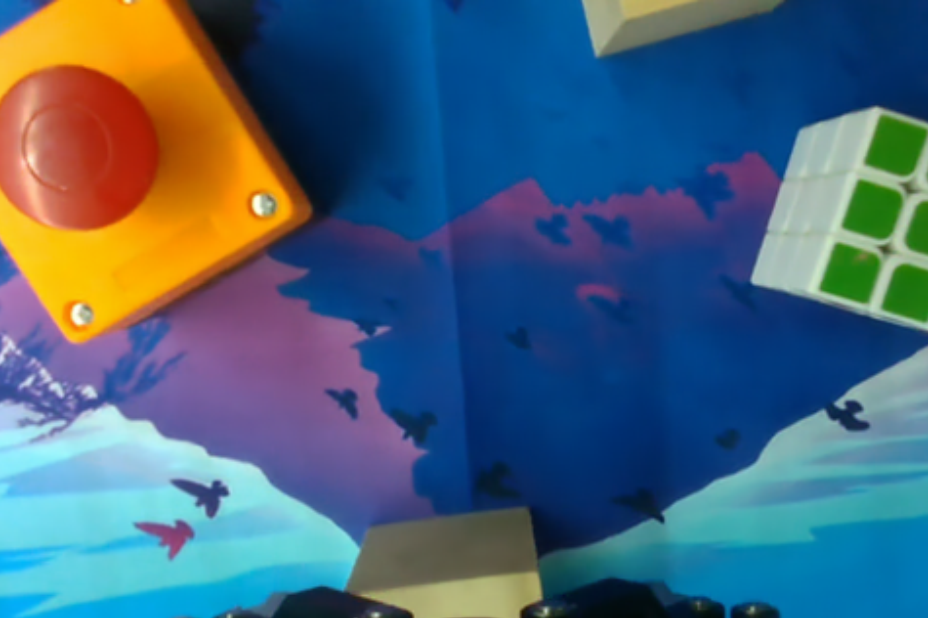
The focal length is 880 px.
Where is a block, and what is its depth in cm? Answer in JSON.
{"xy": [448, 566], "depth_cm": 26.6}
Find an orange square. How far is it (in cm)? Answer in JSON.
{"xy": [110, 272], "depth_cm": 24.0}
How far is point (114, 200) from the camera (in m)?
0.22
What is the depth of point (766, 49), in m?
0.30
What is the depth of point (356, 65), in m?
0.29
